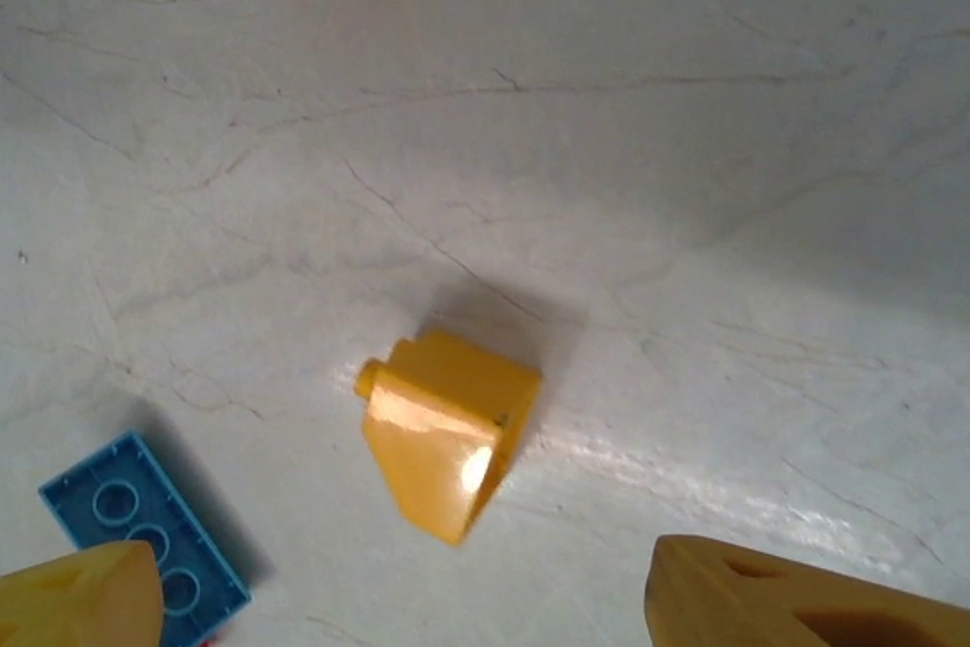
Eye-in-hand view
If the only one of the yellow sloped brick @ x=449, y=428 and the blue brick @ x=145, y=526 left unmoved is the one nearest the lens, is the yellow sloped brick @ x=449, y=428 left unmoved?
yes
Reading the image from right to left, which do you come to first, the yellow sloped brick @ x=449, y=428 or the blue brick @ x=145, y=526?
the yellow sloped brick
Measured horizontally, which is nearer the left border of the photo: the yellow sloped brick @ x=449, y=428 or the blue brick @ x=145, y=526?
the blue brick
